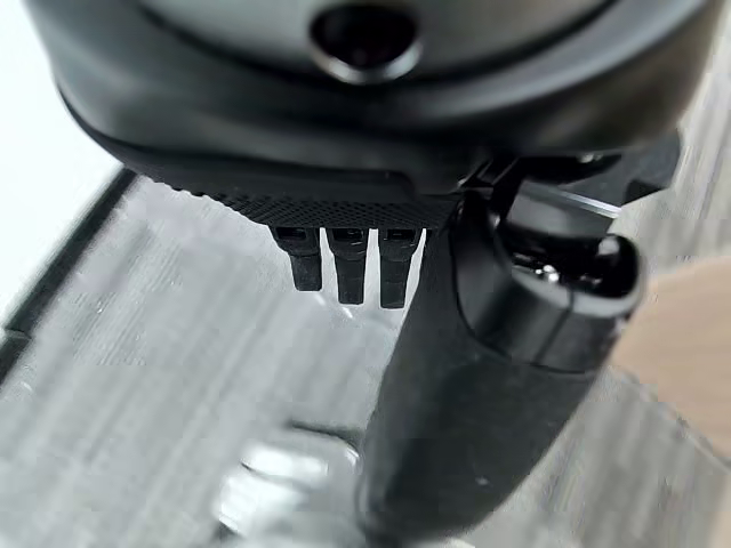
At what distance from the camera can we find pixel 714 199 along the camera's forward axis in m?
0.697

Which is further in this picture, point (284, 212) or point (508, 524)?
point (508, 524)

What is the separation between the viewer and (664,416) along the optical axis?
0.559 meters

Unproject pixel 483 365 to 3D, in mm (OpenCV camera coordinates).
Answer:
(18, 14, 60)

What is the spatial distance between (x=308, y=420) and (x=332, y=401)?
4.6cm

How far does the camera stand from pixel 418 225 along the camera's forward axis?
0.284 ft

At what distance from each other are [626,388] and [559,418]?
0.649 m

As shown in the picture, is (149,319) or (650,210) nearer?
(149,319)

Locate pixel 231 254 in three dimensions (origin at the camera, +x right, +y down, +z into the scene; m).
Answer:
(-0.260, -0.060, 0.597)

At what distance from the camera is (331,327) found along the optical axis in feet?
1.899

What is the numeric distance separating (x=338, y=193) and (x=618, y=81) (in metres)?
0.043

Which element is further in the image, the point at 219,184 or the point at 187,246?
the point at 187,246

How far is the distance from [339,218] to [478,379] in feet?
0.166

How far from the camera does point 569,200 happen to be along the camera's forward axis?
0.054m

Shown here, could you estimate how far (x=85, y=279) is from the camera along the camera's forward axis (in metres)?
0.573

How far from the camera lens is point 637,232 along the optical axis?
668 mm

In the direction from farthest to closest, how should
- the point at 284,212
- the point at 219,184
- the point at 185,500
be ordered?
1. the point at 185,500
2. the point at 284,212
3. the point at 219,184

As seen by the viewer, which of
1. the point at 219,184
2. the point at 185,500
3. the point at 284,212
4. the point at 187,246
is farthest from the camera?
the point at 187,246

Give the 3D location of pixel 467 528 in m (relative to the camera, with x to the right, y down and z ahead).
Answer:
(0.021, 0.059, 0.085)

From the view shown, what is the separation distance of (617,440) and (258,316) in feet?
2.046

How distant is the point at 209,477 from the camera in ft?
1.703

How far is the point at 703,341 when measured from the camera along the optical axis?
1.180 feet

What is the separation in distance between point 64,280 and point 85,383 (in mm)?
173
